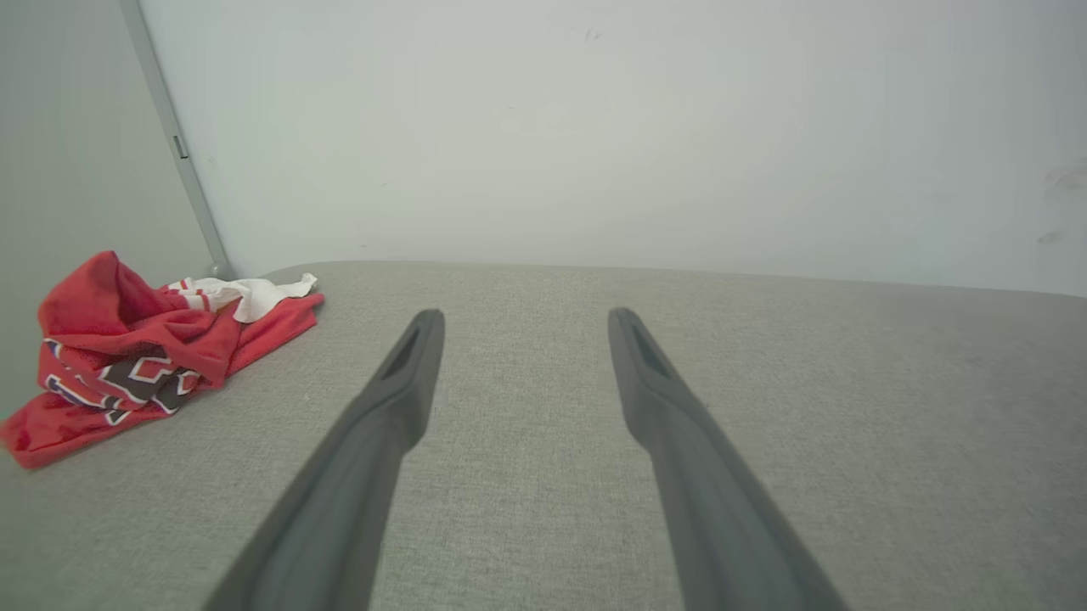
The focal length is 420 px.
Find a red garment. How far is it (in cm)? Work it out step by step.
Pixel: (137, 350)
Endpoints: (98, 254), (183, 403)
Size in the image = √((183 − 98)² + (403 − 254)²) = 172 px
Actual size ≈ 11.1 cm
Depth = focal length × actual size ÷ size in the image = 420 × 11.1 ÷ 172 = 27.1 cm
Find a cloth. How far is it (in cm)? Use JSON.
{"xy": [209, 294], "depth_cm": 32.3}
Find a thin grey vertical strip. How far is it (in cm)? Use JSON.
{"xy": [164, 107], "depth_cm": 63.3}
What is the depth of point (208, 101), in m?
0.644
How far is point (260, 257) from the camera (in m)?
0.780
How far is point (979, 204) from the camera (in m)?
0.607
